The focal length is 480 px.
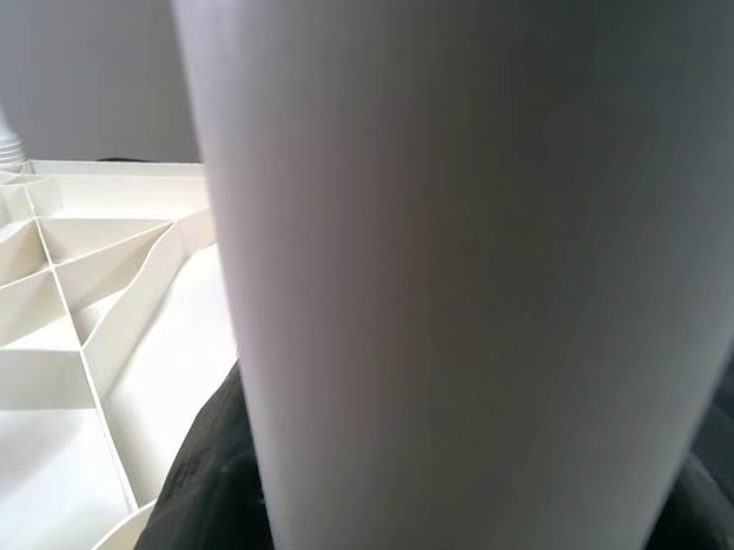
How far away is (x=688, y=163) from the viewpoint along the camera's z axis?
0.043m

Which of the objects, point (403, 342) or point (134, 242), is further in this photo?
point (134, 242)

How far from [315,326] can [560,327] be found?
2.6 centimetres

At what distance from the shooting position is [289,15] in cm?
4.2

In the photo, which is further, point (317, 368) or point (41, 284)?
point (41, 284)

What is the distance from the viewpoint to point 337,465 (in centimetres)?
6.1

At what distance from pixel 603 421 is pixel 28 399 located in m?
0.291

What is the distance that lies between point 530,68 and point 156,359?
0.303 metres

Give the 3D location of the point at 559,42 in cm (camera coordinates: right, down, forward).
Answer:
(1.6, -1.9, 3.9)

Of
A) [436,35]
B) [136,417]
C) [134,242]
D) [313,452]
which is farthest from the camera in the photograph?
[134,242]

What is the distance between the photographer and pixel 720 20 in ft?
0.127

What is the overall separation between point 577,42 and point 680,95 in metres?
0.011

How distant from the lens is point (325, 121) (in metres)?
0.045

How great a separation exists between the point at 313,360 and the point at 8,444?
262 millimetres

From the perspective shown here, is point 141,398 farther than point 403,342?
Yes

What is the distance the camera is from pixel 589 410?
5.3cm

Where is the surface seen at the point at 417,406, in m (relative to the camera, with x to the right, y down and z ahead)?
(0.006, 0.015, 0.054)

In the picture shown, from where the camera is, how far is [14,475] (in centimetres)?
22.5

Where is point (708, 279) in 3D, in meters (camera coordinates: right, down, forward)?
(0.036, 0.000, 0.049)

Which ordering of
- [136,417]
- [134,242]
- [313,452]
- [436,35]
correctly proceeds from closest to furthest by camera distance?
[436,35] < [313,452] < [136,417] < [134,242]

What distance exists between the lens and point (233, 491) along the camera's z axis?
62 mm

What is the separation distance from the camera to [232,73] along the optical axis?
0.048 metres

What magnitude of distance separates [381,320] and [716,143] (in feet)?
0.117
